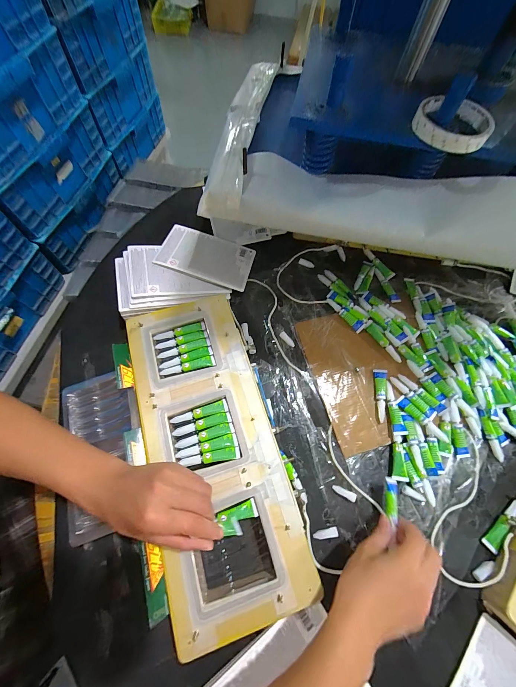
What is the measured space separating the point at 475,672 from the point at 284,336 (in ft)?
1.531

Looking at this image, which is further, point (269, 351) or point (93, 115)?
point (93, 115)

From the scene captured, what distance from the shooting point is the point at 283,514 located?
32.7 centimetres

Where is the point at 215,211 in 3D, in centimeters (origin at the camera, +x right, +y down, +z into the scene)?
(-6.4, -19.9, 39.5)

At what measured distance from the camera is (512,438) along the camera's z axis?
0.401 metres

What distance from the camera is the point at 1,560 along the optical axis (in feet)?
1.225

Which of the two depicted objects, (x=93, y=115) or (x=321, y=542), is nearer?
(x=321, y=542)

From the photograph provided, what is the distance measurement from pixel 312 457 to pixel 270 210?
14.31 inches

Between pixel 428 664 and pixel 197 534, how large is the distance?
32.7 cm

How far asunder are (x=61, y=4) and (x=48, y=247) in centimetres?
50.6

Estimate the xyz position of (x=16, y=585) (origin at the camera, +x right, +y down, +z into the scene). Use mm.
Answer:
(-335, 336, 364)

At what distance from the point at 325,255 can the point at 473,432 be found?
39.1 cm

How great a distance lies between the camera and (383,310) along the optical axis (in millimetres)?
464

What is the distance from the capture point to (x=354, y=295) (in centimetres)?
48.5

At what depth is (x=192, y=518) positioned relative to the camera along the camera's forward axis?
0.247 metres

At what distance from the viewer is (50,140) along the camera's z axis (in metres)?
0.594

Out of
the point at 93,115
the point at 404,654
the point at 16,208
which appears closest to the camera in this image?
the point at 404,654

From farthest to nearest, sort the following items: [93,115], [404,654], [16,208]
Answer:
1. [93,115]
2. [16,208]
3. [404,654]

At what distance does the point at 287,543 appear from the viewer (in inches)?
12.44

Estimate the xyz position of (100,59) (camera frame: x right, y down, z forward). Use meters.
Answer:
(-0.410, -0.739, 0.683)

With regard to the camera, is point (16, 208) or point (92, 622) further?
point (16, 208)

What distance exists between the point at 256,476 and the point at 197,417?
113mm

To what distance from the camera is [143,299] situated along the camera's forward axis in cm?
43.0
